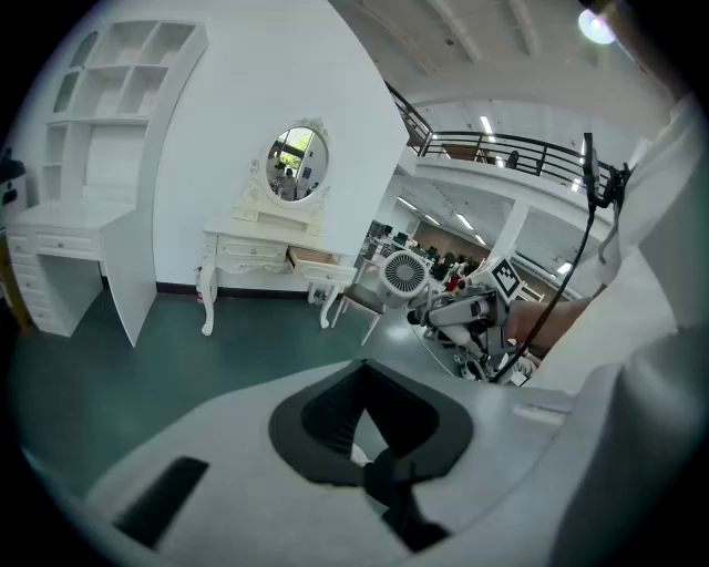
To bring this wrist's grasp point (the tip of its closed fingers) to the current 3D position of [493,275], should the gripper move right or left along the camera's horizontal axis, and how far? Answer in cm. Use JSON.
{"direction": "right", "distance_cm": 19.1}

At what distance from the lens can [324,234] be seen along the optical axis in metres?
1.461

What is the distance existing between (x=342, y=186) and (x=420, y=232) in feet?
16.260

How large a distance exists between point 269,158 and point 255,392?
153.4cm

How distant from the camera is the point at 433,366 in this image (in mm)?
1744

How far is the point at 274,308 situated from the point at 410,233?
5146 mm

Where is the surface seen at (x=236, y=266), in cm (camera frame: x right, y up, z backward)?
(-74.4, 10.1, -88.2)

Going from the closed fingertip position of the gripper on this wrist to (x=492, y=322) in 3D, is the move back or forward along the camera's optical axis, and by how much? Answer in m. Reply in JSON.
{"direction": "forward", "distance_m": 0.099}

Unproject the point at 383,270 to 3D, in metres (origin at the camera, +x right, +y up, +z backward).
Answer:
(0.035, 0.017, -0.232)

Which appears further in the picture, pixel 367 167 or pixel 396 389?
pixel 367 167

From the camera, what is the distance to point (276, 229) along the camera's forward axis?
1.097 m

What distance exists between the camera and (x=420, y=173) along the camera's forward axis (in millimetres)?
3657

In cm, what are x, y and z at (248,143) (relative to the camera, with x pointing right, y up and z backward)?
(-76.9, 97.5, -83.8)

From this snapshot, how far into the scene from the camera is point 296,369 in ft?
3.600

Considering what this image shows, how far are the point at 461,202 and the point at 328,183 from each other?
14.292 feet

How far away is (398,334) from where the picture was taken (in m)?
2.034

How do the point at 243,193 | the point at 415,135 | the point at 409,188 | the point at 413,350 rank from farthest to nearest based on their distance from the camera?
the point at 409,188
the point at 415,135
the point at 413,350
the point at 243,193

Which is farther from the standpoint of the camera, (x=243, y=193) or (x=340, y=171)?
(x=340, y=171)

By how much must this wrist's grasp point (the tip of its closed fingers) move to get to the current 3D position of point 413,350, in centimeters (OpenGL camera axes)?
(64.6, -75.8, -176.3)

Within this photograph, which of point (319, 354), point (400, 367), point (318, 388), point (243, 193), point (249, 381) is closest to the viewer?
point (318, 388)

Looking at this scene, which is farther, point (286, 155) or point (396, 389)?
point (286, 155)

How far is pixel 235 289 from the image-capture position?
1391 mm

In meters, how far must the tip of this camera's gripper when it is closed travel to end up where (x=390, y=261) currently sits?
0.153

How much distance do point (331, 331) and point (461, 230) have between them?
18.339ft

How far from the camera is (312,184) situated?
4.295 feet

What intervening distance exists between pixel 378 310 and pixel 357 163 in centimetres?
138.5

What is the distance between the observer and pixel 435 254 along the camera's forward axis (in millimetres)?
5445
